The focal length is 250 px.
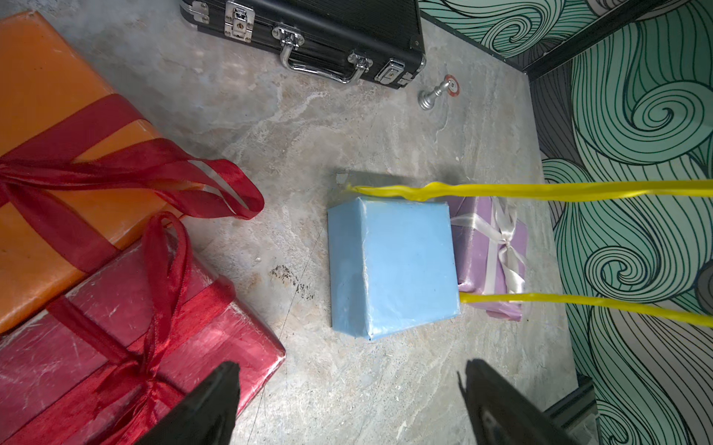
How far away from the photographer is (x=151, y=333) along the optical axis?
15.9 cm

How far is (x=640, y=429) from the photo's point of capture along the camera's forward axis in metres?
0.526

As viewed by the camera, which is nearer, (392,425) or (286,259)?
(286,259)

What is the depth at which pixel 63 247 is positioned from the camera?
0.476 feet

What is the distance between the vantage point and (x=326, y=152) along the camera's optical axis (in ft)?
1.082

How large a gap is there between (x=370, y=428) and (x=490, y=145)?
0.523 m

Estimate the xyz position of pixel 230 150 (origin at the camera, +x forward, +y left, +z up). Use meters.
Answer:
(0.273, 0.133, 0.079)

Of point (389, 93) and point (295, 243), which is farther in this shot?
point (389, 93)

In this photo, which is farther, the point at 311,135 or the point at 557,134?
the point at 557,134

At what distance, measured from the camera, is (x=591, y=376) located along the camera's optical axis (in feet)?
1.934

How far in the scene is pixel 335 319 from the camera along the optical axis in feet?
0.938

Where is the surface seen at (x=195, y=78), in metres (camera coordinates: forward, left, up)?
(0.267, 0.167, 0.149)

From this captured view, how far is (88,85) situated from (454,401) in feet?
1.674

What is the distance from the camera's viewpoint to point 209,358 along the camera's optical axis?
0.175 meters

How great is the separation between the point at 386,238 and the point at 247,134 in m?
0.192

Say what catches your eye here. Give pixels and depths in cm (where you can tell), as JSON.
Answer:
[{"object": "red box", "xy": [115, 327], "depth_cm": 15.3}, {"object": "orange box", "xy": [46, 154]}, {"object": "light blue box", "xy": [394, 265], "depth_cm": 25.8}, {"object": "tied red bow", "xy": [154, 170], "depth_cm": 16.9}]

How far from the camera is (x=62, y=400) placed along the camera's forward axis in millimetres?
138

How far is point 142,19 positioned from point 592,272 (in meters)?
0.905
